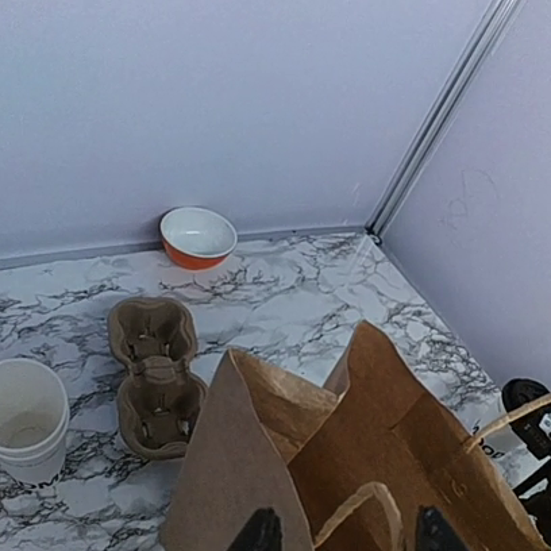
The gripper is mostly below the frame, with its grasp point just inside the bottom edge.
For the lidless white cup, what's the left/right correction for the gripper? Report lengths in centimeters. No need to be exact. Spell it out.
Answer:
Left: thirty centimetres.
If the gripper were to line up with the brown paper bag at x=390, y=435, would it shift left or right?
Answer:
Right.
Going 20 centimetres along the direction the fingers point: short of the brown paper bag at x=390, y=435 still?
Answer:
No.
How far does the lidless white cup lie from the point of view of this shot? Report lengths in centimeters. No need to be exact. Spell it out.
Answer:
Thirty-four centimetres.
